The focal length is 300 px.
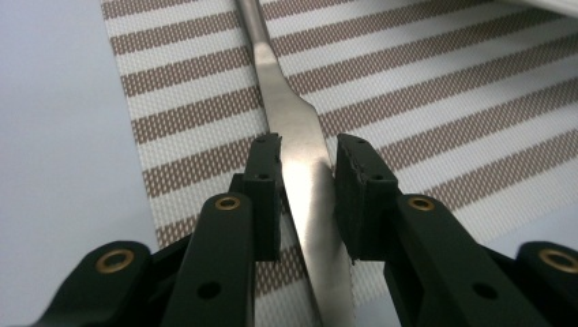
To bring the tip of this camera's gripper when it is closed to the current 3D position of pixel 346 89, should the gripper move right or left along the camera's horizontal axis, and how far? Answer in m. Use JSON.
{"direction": "right", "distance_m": 0.021}

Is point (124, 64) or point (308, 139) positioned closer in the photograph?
point (308, 139)

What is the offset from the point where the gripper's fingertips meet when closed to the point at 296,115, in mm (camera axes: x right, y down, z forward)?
(-2, -13, 1)

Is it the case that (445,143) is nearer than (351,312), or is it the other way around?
(351,312)

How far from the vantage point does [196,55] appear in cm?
13.2

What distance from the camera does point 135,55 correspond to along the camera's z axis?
0.426ft

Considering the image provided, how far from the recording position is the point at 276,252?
0.079 metres

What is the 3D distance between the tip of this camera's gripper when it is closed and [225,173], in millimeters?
31

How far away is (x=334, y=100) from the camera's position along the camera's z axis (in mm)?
129

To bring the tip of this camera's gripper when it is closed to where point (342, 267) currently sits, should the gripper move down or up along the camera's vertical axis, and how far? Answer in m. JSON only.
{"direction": "down", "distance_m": 0.036}

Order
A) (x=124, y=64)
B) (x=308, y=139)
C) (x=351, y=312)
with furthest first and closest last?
(x=124, y=64) > (x=308, y=139) > (x=351, y=312)

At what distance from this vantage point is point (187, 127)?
11.9cm

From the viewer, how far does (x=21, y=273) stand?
3.77 inches

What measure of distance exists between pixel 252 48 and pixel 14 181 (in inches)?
4.12

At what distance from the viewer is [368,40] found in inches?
5.65

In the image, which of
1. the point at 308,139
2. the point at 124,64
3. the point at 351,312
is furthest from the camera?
the point at 124,64

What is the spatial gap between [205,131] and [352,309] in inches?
3.27

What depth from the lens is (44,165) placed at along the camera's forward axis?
109mm

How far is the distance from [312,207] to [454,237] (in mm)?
44

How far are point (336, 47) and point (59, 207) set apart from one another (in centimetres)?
13.1

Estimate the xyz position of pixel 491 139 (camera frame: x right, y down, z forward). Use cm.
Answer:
(8.8, -1.0, 12.8)

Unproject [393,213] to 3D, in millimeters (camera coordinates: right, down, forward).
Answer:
(26, 12, 74)

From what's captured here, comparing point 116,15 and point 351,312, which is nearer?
point 351,312

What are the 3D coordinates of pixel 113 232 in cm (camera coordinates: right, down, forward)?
(-6.1, 2.4, 10.2)

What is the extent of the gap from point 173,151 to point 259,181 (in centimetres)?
5.6

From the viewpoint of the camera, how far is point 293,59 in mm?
136
